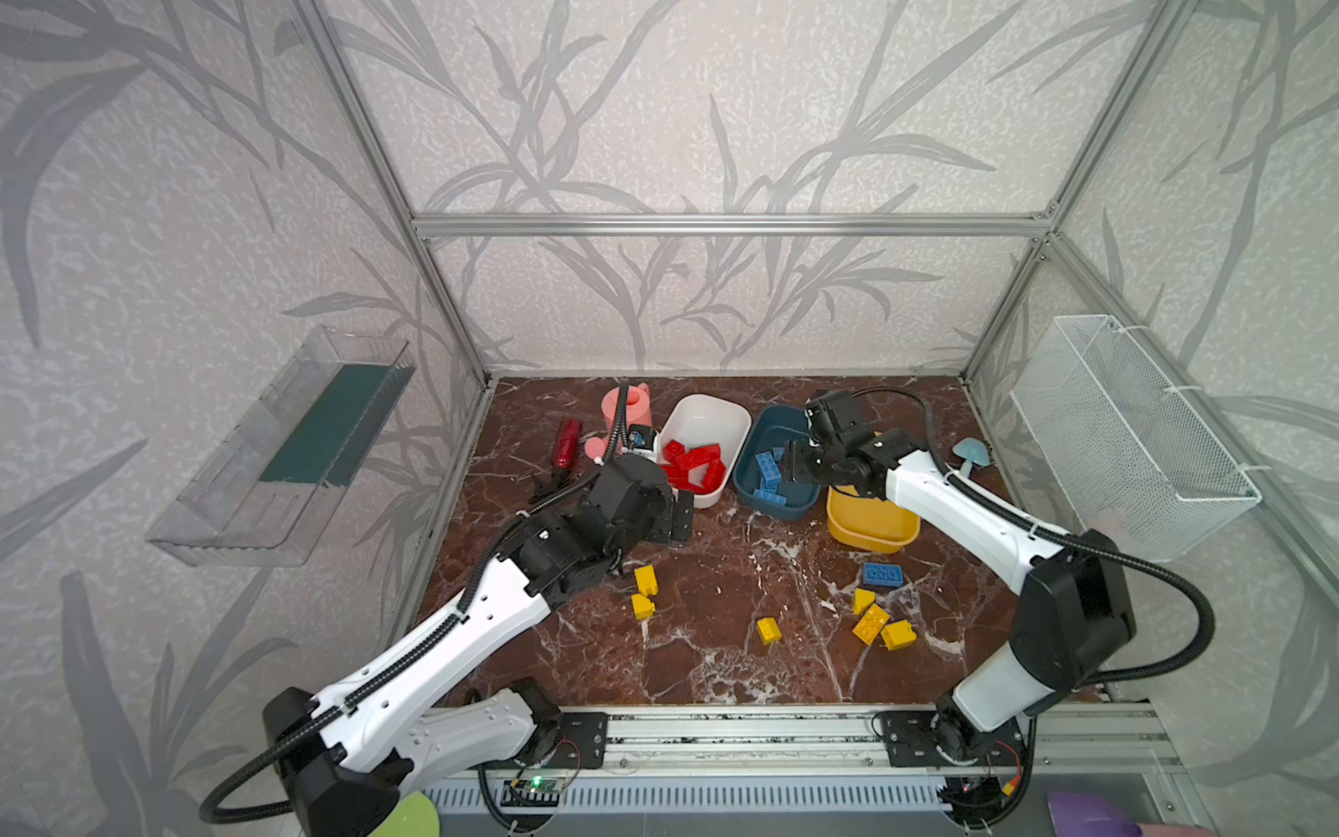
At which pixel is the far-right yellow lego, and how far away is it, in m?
(897, 635), 0.830 m
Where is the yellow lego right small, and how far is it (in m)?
(863, 598), 0.864 m
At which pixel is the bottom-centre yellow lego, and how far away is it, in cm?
(770, 632), 82.8 cm
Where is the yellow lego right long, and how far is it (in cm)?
(874, 619), 85.5 cm
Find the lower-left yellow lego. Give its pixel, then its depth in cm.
(644, 609), 85.4 cm
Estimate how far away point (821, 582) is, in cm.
90.7
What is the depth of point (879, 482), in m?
0.61
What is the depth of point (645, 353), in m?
1.23
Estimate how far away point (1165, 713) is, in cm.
75.7
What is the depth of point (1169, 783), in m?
0.72
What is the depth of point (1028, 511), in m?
1.05
